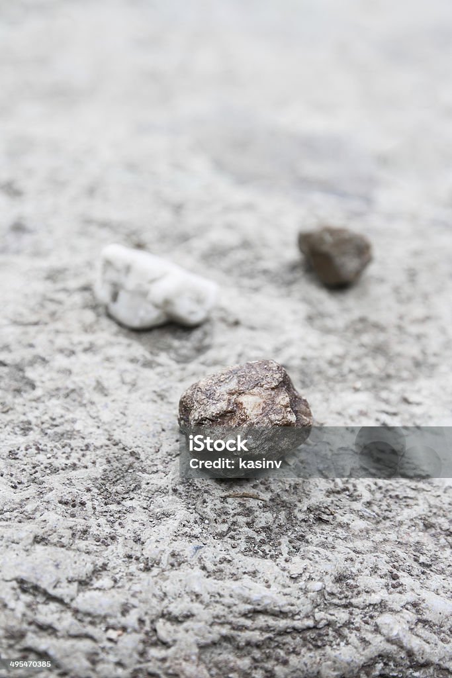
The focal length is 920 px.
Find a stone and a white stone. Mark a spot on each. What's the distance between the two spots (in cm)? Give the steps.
Stone: pixel (249, 408), depth ≈ 28.3 cm
White stone: pixel (150, 289), depth ≈ 33.5 cm
Difference in the image plane ≈ 5.3 cm
Depth difference = 33.5 − 28.3 = 5.2 cm
Total distance = √(difference in the image plane² + depth difference²) = √(5.3² + 5.2²) = 7.4 cm
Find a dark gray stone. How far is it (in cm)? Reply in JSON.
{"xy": [335, 254], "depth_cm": 36.8}
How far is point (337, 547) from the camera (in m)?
0.28
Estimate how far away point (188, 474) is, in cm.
29.0
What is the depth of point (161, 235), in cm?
39.0
